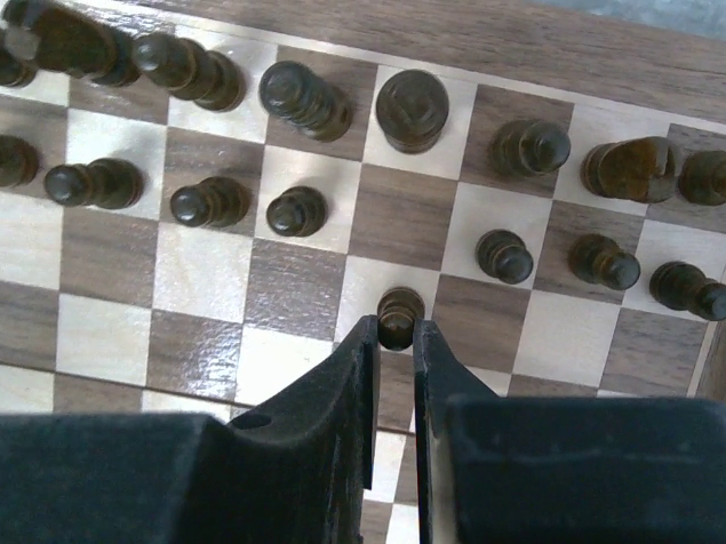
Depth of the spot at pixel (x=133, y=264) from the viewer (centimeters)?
17.0 cm
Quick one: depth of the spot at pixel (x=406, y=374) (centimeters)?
16.8 cm
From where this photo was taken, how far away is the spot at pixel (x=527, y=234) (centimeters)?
15.5 cm
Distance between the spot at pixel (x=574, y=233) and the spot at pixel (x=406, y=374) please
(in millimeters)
72 mm
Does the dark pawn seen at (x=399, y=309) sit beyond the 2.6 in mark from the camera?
Yes
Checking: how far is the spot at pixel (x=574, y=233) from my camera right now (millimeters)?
153 mm
